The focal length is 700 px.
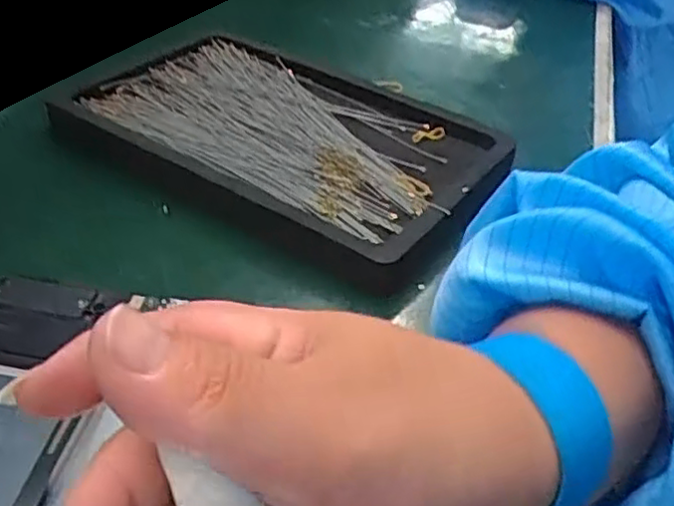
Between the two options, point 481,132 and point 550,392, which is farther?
point 481,132

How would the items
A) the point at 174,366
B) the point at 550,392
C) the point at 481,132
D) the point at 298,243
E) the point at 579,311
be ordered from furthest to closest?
the point at 481,132, the point at 298,243, the point at 579,311, the point at 550,392, the point at 174,366

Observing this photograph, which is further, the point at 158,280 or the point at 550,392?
the point at 158,280

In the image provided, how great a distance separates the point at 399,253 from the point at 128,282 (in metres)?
0.131

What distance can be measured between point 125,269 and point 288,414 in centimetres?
22.2

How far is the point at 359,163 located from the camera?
0.392 metres

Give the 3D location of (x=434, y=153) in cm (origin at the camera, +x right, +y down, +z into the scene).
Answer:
(5.8, -5.9, 41.4)

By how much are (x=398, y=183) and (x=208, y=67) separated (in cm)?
17.7

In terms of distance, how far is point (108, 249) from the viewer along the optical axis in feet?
1.120

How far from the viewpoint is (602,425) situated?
172 mm

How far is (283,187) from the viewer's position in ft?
1.194

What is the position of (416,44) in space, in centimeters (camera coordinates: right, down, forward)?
(7.3, -19.2, 64.1)

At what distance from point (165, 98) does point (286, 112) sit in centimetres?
8.2

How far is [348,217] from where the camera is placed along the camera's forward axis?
355 millimetres

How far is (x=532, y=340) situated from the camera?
0.181m

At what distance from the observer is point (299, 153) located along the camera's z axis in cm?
39.2

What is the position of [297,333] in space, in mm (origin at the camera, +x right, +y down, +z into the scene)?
(-9, 18, 155)

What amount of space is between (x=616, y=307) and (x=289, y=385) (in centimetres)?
9.8

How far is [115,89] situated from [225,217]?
152mm

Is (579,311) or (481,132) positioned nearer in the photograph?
(579,311)

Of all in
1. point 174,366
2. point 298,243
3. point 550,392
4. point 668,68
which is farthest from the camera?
point 668,68

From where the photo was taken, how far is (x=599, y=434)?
17.2 cm

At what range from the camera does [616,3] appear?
679 millimetres
